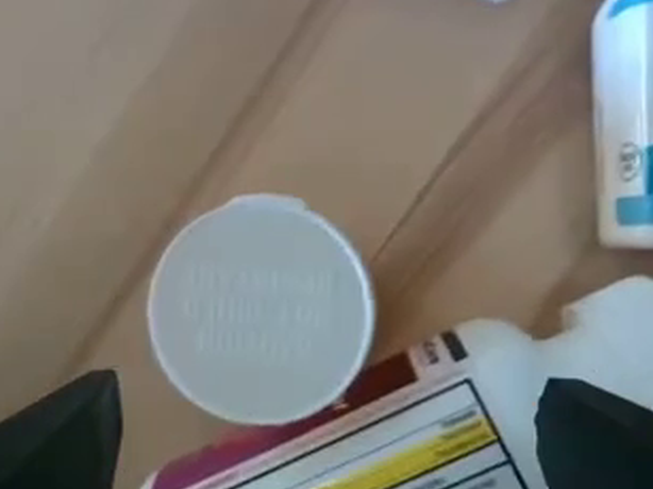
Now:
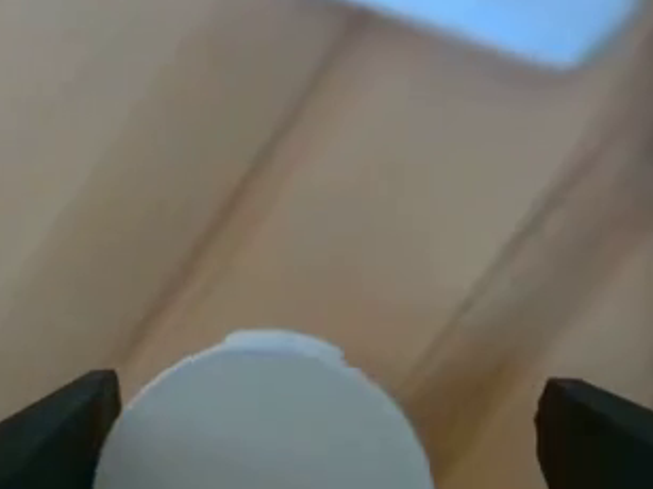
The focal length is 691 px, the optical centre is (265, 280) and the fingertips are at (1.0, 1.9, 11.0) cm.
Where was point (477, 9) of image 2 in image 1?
out of view
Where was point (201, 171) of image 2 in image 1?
[215, 95]
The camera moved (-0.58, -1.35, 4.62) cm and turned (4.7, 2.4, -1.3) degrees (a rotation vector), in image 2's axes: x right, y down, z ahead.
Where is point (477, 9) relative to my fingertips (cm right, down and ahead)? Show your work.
Match in image 1: out of view, so can't triangulate
Depth ≈ 13.8 cm
Right of the camera = (x − centre x) × depth / focal length = (477 − 265) × 13.8 / 691 = 4.2 cm
Down from the camera = (y − centre y) × depth / focal length = (9 − 280) × 13.8 / 691 = -5.4 cm
From the fingertips = (right, down, depth) − fingertips = (4.2, -5.4, 13.8) − (1.0, 1.9, 11.0) = (3.2, -7.3, 2.8) cm
Would closing now pinch that exact spot? no
